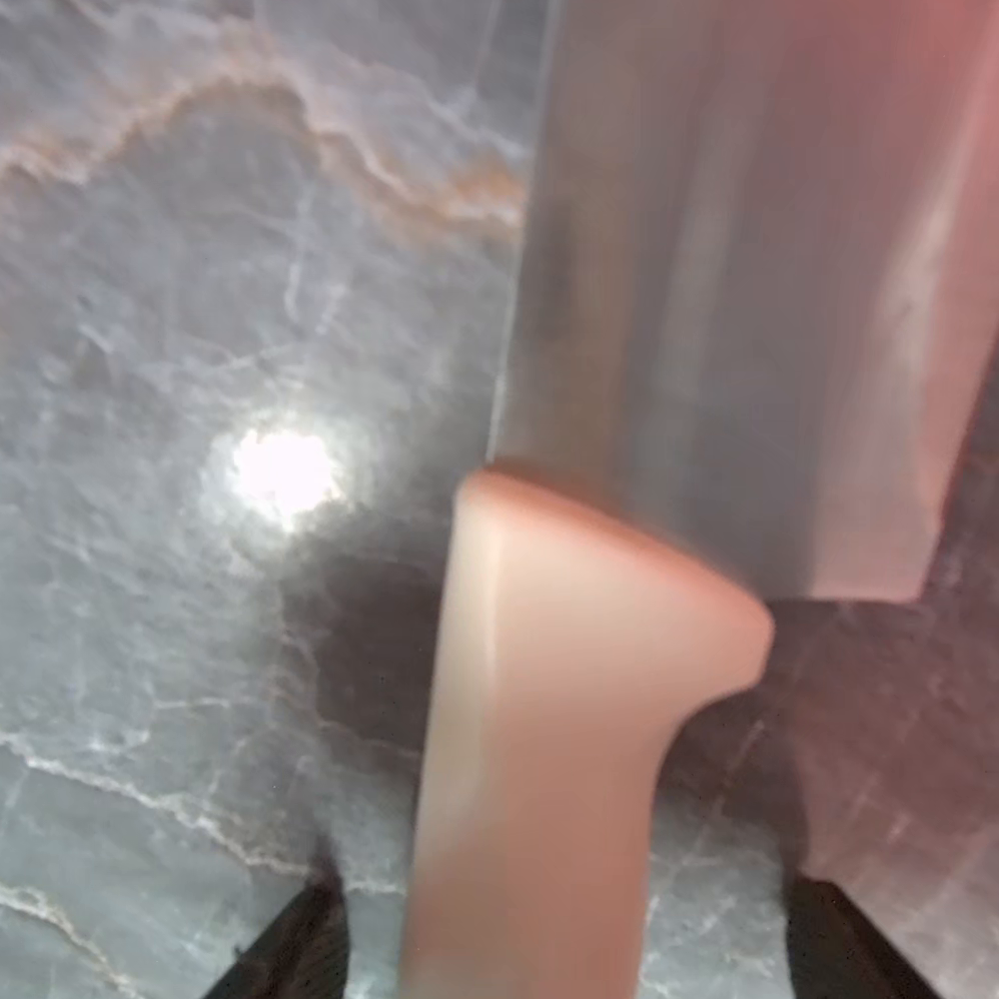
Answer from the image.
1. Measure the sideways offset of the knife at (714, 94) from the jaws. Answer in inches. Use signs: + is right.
+0.5
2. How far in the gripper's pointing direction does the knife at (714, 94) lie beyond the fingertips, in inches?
0.4
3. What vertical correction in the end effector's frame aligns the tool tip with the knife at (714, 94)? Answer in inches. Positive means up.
+3.7
